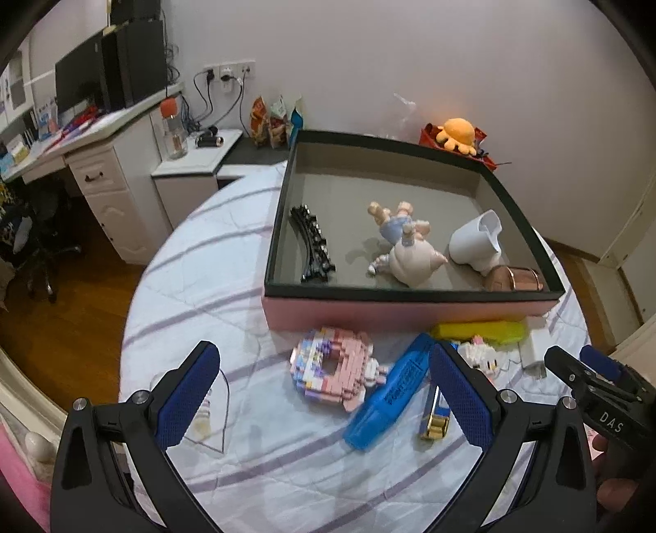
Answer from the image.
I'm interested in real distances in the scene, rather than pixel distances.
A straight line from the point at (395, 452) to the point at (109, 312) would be 130.7 centimetres long.
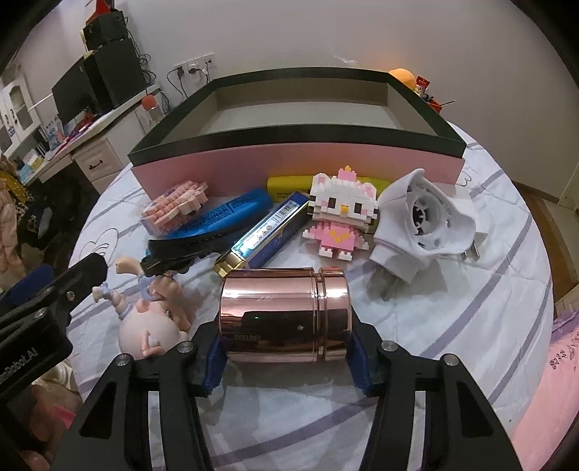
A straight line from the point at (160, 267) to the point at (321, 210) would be 9.2 centimetres long.
